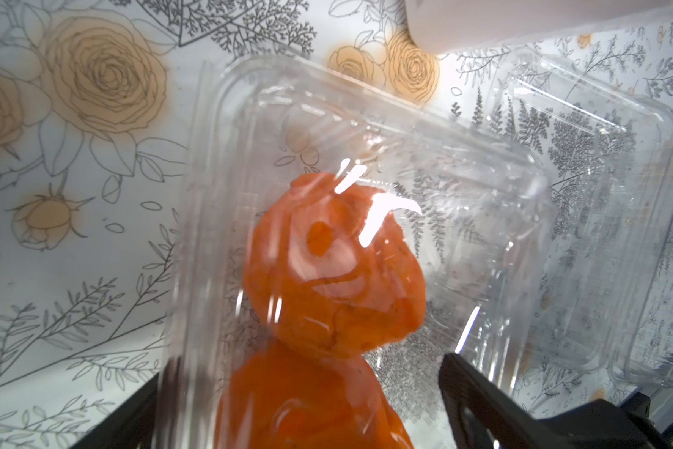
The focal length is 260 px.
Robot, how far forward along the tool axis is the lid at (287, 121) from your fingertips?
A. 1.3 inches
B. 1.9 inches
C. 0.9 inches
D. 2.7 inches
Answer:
D.
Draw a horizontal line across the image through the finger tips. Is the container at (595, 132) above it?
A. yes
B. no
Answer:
A.
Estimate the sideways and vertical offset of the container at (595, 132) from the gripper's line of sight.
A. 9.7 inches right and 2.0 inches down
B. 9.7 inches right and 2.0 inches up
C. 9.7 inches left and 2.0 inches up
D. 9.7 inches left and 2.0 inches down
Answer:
B.
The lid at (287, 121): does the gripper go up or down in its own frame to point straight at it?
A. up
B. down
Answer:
A.
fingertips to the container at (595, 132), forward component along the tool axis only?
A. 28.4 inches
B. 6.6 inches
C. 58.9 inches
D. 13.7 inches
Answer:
B.
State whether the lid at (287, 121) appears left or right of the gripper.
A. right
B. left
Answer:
B.
